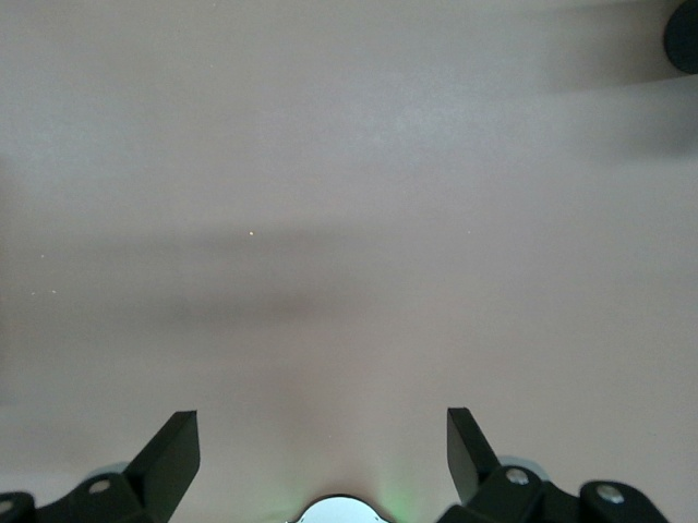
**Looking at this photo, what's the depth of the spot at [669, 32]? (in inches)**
21 in.

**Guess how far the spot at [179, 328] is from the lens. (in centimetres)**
64 cm.

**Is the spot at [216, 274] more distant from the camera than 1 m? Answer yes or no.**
No.

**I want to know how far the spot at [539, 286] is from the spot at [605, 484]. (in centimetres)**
56 cm.

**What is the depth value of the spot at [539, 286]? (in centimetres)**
62 cm.

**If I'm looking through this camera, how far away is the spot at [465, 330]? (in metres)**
0.63 m.

